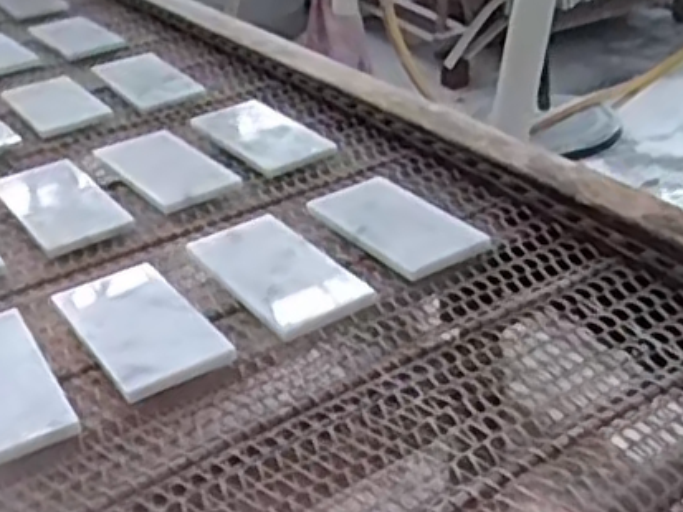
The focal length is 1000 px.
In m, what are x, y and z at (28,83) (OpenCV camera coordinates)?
(-0.343, -0.191, 1.114)

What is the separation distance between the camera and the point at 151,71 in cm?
111.9

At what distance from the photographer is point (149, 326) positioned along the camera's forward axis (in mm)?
678

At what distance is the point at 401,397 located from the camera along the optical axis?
2.034 feet

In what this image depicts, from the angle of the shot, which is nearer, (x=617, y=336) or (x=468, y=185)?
(x=617, y=336)

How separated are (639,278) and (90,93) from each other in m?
0.632

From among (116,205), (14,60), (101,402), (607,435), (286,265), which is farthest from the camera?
(14,60)

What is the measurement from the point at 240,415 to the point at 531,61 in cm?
135.6

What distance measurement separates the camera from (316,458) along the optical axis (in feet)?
1.922

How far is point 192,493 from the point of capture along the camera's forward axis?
567 millimetres

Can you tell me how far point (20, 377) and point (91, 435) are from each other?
75 mm

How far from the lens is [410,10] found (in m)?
2.747

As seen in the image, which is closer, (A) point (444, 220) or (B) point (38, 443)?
(B) point (38, 443)

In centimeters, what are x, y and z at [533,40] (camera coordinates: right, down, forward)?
(35.3, -39.7, 180.9)

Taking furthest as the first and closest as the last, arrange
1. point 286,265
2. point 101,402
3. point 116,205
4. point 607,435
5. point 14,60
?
point 14,60
point 116,205
point 286,265
point 101,402
point 607,435

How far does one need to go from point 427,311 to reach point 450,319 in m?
0.020

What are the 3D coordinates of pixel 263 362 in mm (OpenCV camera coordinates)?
(-51, 70, 665)

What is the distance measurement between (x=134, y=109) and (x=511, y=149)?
0.400m

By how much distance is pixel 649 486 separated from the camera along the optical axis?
21.89 inches

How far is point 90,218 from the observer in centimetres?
82.3

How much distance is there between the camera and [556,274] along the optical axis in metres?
0.724

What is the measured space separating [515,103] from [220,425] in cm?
138.9

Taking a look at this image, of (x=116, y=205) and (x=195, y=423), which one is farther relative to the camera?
(x=116, y=205)
